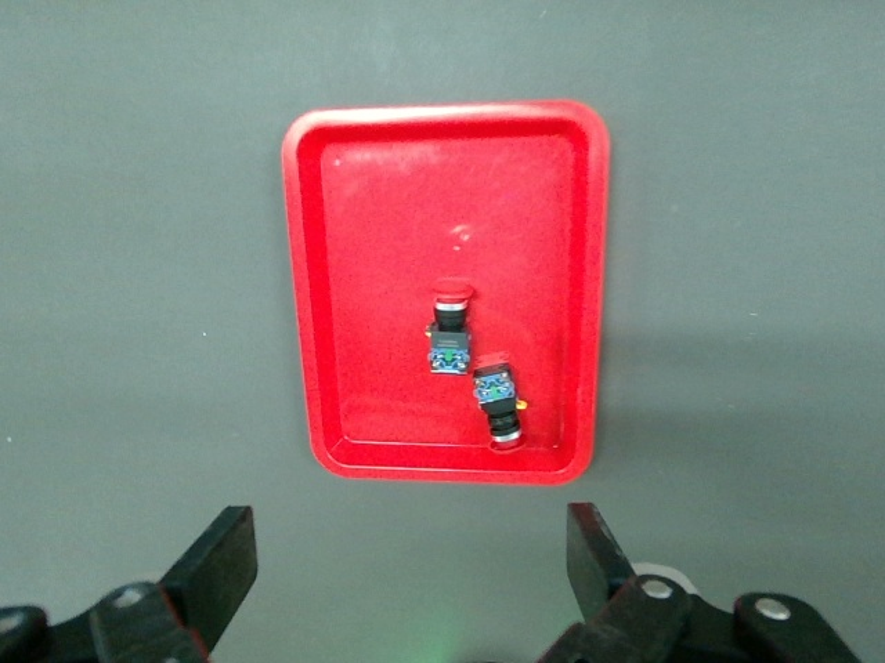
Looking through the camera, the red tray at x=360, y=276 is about 493 millimetres away.
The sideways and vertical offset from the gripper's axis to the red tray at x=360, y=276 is 70 millimetres to the left and 89 millimetres up.
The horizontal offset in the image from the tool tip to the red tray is 70 millimetres to the left.
